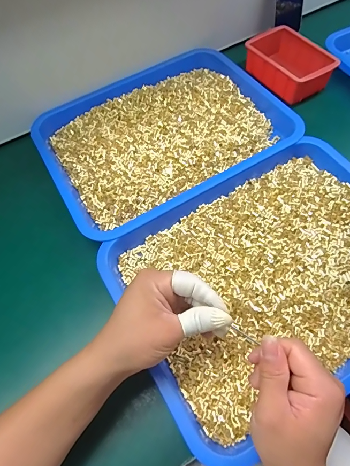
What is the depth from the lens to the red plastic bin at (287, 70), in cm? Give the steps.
Edge pixels: (250, 39), (323, 88)
Actual size parallel to the image plane ~ 16.5 cm
Size in the image = sqrt((323 - 250)**2 + (88 - 39)**2) = 88 px
Focal length ~ 310 px
Depth = focal length * actual size / size in the image = 310 * 16.5 / 88 = 58.1 cm
